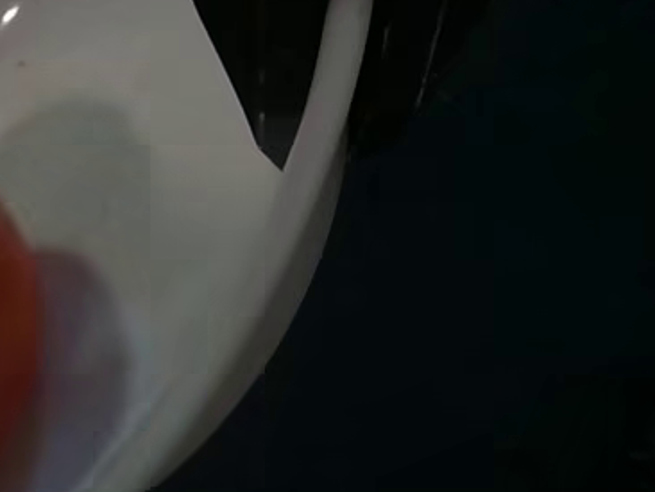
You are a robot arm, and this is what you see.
What's the camera depth reading for the white bowl at [52, 106] in metres? No need to be exact. Answer: 0.14
depth of point [425, 16]
(in metres) No need to be exact. Answer: 0.06
Point [158, 458] vs point [54, 401]: is the first one nearer the camera? Write 1 for yes and 0 for no. Answer: 1
I need to know which of point [183, 390] and point [77, 92] is farther from the camera. Answer: point [77, 92]
camera to point [72, 410] distance pls
(in metres) No need to be exact. Answer: 0.11
